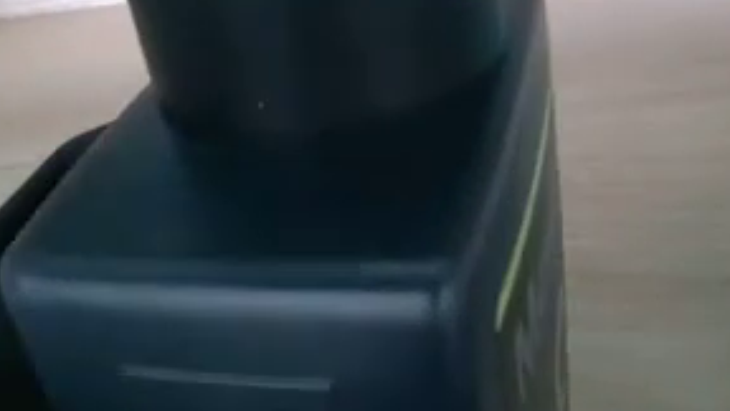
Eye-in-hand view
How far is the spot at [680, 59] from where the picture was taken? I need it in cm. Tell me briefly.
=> The camera is separated from the spot at [680, 59] by 28.6 cm.
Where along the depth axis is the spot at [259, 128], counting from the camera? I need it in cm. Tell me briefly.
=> The spot at [259, 128] has a depth from the camera of 7.0 cm.
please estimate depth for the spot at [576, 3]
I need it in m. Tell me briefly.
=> Along the camera's viewing axis, the spot at [576, 3] is 0.329 m out.
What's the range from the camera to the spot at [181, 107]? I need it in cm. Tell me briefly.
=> Seen from the camera, the spot at [181, 107] lies at a depth of 7.3 cm.
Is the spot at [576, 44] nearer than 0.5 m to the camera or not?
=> yes
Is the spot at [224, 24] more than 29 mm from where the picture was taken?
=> yes
